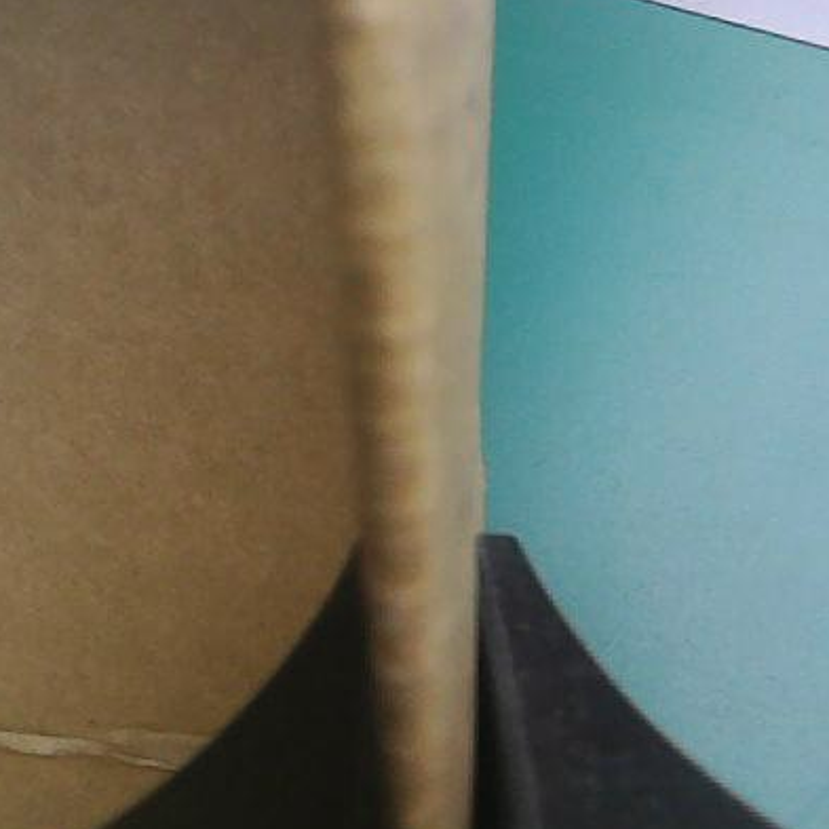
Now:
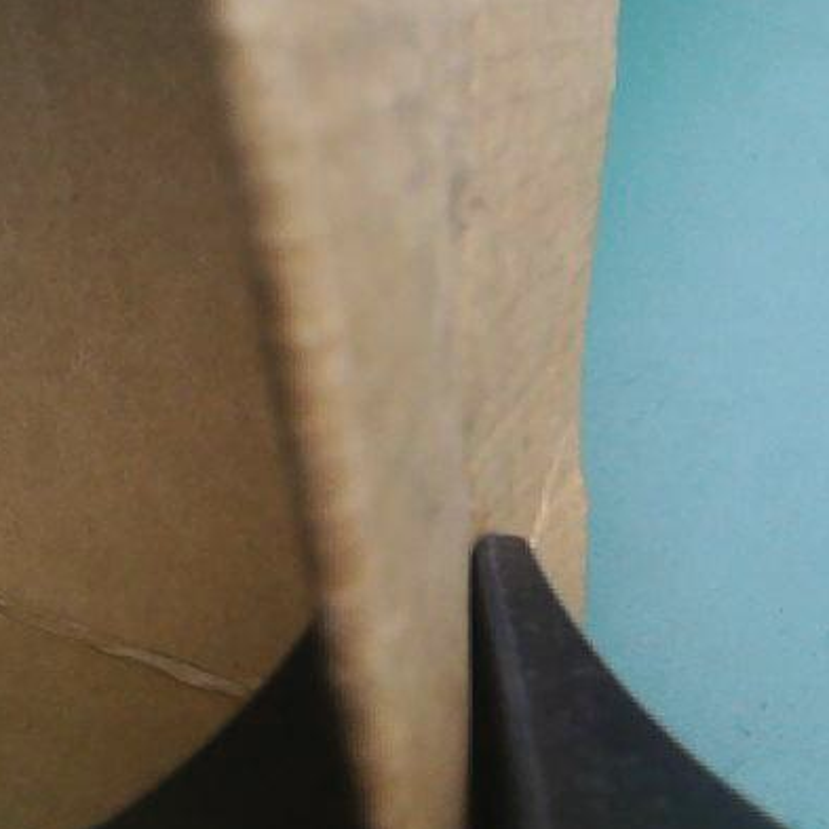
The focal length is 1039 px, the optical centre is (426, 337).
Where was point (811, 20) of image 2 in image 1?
[630, 68]
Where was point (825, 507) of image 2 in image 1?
[627, 472]
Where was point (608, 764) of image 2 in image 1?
on the gripper
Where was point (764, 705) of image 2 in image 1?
hidden
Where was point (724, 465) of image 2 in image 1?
[545, 441]
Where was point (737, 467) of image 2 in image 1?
[555, 442]
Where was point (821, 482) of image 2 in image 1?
[625, 451]
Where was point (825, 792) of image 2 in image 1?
hidden
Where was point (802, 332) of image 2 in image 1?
[614, 328]
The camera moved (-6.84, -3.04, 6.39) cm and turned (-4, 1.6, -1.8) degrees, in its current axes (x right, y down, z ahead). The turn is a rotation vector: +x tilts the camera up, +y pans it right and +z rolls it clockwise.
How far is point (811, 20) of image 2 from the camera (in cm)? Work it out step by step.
In image 1: (630, 68)
Lens distortion: small
Without the rotation = (630, 68) rotated by (4, -1.6, 1.8) degrees = (614, -3)
Disparity in x = 614 − 811 = -197 px
Pixels from centre = 614 − 426 = 188 px
Depth = (focal length × move right − pixels from centre × move ahead) / disparity = (1039 × (-6.84) − 188 × 6.39) / (-197) = (-7106.76 − 1201.32) / (-197) = -8308.08 / (-197) = 42.2 cm
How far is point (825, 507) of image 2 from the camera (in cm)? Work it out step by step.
In image 1: (627, 472)
Lens distortion: small
Without the rotation = (627, 472) rotated by (4, -1.6, 1.8) degrees = (593, 404)
Disparity in x = 593 − 825 = -232 px
Pixels from centre = 593 − 426 = 167 px
Depth = (focal length × move right − pixels from centre × move ahead) / disparity = (1039 × (-6.84) − 167 × 6.39) / (-232) = (-7106.76 − 1067.13) / (-232) = -8173.89 / (-232) = 35.2 cm
